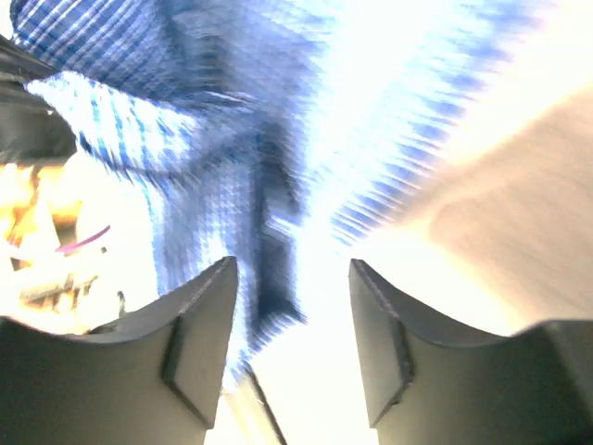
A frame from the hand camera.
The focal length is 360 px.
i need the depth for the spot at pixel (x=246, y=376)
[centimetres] About 36.4 centimetres from the camera.
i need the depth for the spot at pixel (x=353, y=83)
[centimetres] About 14.0 centimetres from the camera.
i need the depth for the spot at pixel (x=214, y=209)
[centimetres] About 18.8 centimetres from the camera.
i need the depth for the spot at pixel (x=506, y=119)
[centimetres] About 11.1 centimetres from the camera.
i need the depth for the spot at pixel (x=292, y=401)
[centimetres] About 29.3 centimetres from the camera.
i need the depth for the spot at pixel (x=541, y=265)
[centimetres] About 11.4 centimetres from the camera.
